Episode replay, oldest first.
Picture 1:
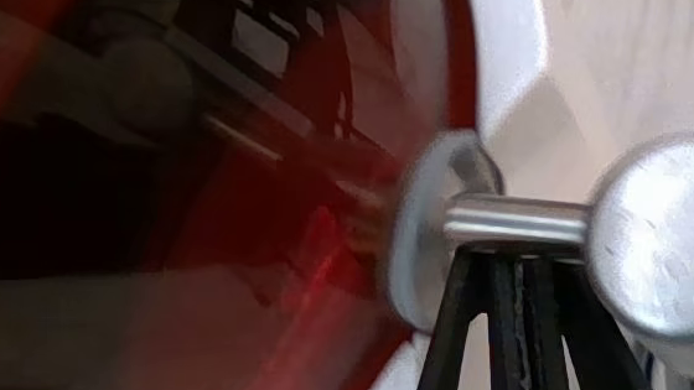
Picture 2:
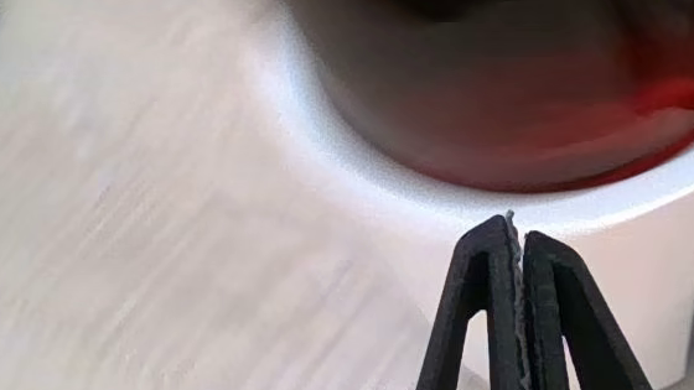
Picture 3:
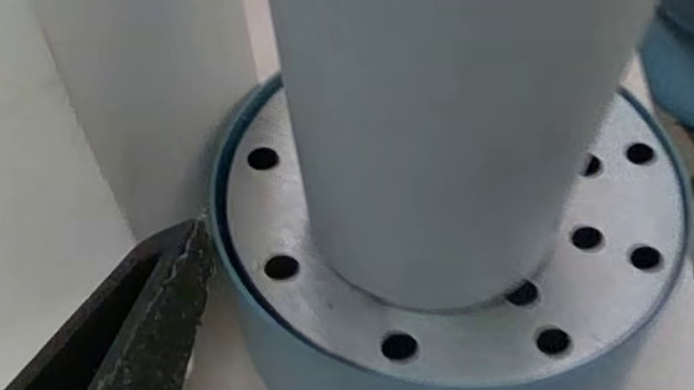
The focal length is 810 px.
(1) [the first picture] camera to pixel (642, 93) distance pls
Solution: About 37.4 centimetres.
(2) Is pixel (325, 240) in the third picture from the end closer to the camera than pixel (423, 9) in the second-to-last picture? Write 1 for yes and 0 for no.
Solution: 1
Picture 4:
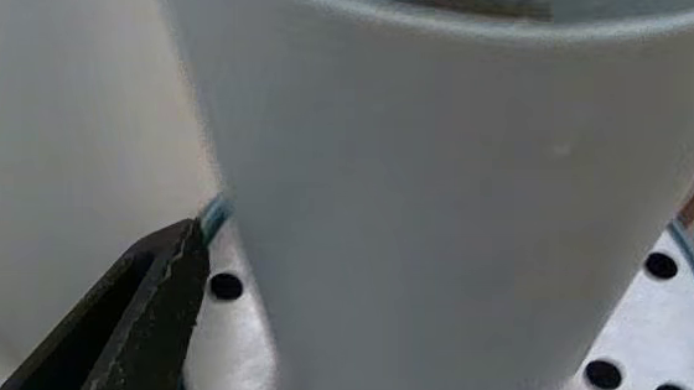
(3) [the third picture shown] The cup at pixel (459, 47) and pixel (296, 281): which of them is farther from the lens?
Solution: Pixel (296, 281).
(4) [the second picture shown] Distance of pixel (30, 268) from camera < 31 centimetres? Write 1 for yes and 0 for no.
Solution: 0
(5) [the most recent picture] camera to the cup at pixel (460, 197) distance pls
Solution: About 7.8 centimetres.
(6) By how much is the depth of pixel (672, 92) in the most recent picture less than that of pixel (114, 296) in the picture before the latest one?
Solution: 3.8 centimetres.
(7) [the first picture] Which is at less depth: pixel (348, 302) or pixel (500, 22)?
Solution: Pixel (348, 302).
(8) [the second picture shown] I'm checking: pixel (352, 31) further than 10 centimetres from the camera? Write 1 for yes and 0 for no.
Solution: 1
